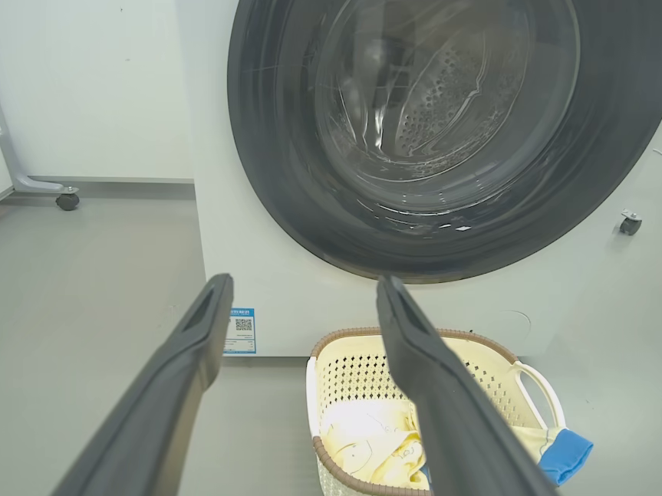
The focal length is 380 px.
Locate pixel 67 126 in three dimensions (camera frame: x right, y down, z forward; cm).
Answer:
(-75.9, -35.1, 101.0)

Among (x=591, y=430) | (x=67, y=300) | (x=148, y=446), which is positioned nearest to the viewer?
(x=148, y=446)

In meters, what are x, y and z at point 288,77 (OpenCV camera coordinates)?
(-0.045, -0.180, 0.388)

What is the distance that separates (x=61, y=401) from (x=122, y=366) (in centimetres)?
10.0

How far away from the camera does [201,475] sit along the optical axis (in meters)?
0.507

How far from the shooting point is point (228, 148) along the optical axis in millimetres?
438

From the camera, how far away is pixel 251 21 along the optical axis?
13.53 inches

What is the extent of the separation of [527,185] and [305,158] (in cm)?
28.1

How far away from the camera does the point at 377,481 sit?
18.08 inches

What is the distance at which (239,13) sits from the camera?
0.344m

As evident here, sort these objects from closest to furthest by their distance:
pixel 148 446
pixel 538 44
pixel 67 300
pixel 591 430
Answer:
pixel 148 446 < pixel 538 44 < pixel 591 430 < pixel 67 300

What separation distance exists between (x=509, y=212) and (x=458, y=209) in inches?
2.42

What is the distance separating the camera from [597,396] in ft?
2.218

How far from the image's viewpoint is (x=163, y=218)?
3.513ft

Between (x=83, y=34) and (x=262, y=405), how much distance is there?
3.292 feet

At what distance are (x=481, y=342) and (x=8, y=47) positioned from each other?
1.289 meters

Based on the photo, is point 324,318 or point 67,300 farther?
point 67,300

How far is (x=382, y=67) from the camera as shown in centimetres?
44.5

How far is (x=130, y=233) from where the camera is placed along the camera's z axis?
988 millimetres

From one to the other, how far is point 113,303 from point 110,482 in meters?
0.827

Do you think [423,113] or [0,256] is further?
[0,256]

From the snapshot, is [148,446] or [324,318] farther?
[324,318]

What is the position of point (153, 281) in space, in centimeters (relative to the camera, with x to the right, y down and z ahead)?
(-40.1, 7.9, 82.8)
